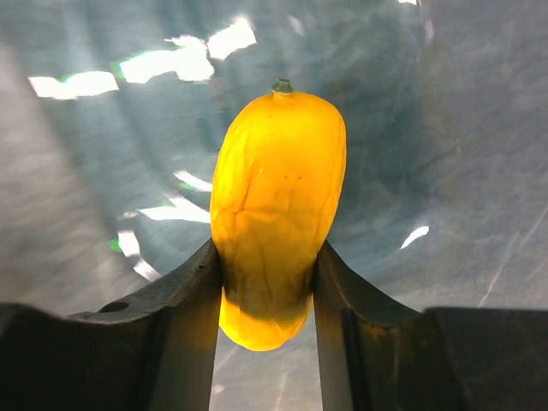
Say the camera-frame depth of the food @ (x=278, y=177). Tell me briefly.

The food @ (x=278, y=177) lies at roughly 10.7cm from the camera.

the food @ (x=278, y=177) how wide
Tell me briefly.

To fit around the food @ (x=278, y=177), the fingers should spread 4.2cm.

